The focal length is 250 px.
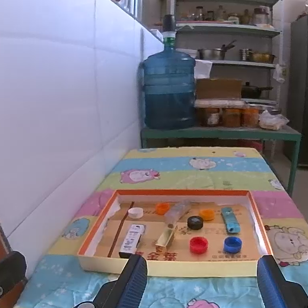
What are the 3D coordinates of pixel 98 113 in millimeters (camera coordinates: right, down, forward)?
(-167, -121, 714)

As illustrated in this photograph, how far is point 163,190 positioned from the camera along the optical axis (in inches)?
21.16

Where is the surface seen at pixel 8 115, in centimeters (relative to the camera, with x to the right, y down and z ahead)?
(-23.8, -7.1, 34.7)

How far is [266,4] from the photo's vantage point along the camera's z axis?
1991 millimetres

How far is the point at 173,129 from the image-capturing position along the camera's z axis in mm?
1218

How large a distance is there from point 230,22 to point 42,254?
2.315 m

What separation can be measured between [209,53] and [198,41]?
32.3 centimetres

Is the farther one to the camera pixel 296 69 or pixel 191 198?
pixel 296 69

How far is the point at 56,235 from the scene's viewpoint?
46.3 cm

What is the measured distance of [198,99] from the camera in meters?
1.271

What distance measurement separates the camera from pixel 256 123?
119.5 centimetres

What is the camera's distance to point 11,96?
350 mm

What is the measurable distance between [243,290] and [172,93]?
104.7 centimetres

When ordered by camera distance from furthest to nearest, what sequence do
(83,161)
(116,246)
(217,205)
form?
(83,161), (217,205), (116,246)

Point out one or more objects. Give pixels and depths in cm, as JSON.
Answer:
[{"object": "black-and-white box", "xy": [131, 240], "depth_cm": 40.0}, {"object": "blue cap", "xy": [233, 243], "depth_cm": 37.7}, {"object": "shallow cardboard tray", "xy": [168, 267], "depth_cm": 32.1}, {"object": "red cap", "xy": [199, 244], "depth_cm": 39.0}]

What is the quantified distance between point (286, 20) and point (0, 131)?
2655mm

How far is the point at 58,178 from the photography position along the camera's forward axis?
0.498 m

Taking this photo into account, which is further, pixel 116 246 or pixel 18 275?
pixel 116 246
